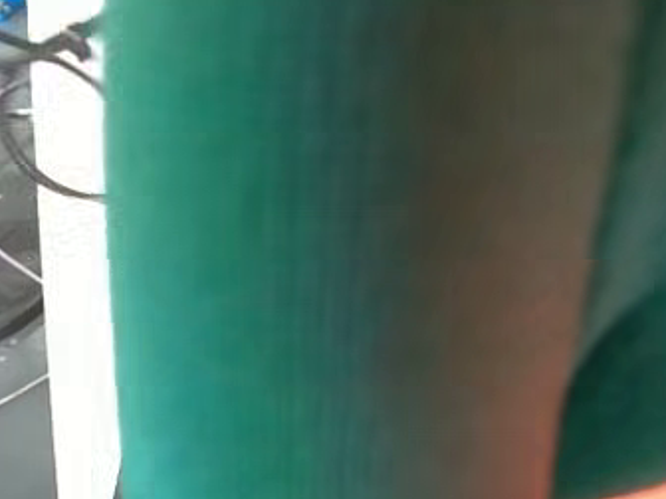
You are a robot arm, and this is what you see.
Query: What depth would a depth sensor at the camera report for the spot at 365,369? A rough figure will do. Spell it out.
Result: fifty-three millimetres
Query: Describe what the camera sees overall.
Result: A blurry surface very close to the camera fills most of the view, shifting from green and teal on the left to brown and reddish tones on the right. Along the left side there is a bright white strip, with dark cables and a grey area beyond it. A dark green curved shape sits at the lower right.
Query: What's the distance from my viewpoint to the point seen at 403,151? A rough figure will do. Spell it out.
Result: forty-nine millimetres
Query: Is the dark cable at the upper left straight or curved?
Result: The dark cable is curved.
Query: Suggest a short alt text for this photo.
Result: Blurry green and brown close-up beside a white strip
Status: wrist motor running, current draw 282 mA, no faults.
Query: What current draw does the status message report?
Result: The reported current draw is 282 mA.
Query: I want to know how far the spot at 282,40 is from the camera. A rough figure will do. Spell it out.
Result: forty-seven millimetres
